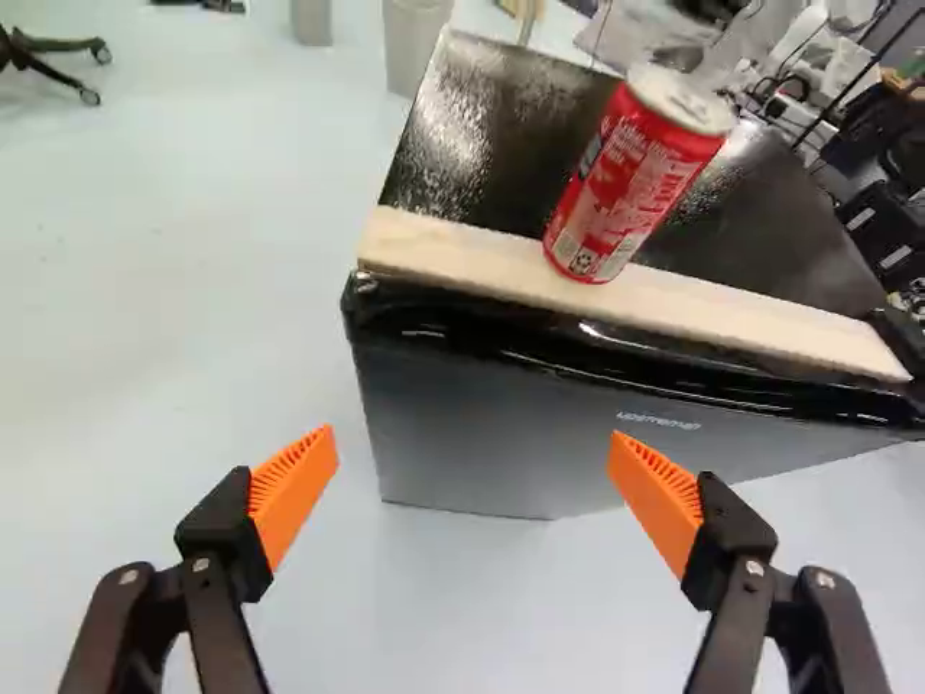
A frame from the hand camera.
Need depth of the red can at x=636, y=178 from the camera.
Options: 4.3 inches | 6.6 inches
6.6 inches
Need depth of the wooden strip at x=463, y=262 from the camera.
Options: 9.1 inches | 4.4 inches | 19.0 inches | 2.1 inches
9.1 inches
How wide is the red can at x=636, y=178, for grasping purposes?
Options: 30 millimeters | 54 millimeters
54 millimeters
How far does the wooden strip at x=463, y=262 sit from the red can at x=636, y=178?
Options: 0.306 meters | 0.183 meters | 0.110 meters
0.110 meters
